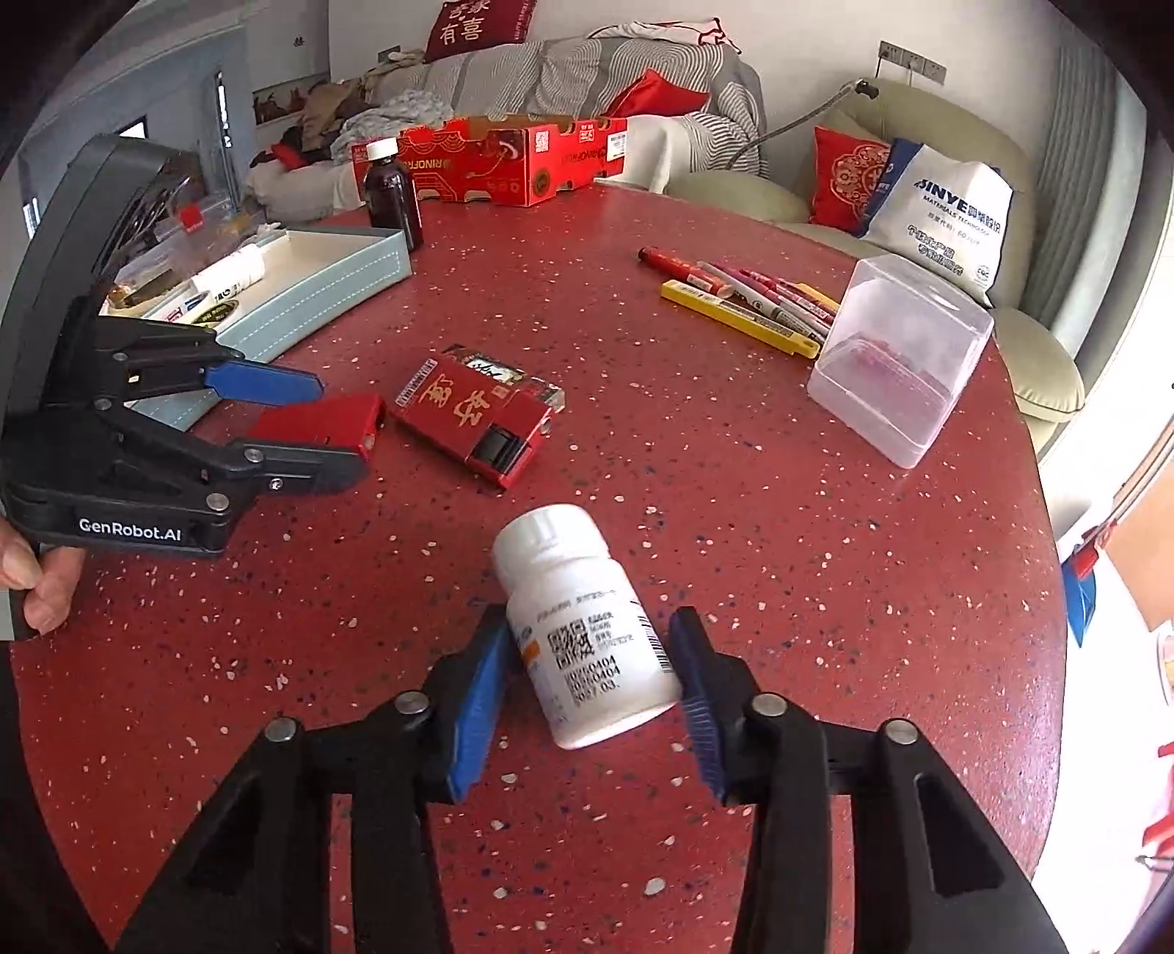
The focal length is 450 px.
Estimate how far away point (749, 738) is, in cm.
7.1
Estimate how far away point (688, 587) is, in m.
0.138
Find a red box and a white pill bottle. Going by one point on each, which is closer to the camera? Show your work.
Red box: pixel (323, 423), depth ≈ 16.4 cm
White pill bottle: pixel (588, 632), depth ≈ 9.6 cm
Compare the depths: 9.6 < 16.4
Closer to the camera: white pill bottle
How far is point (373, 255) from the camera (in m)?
0.237
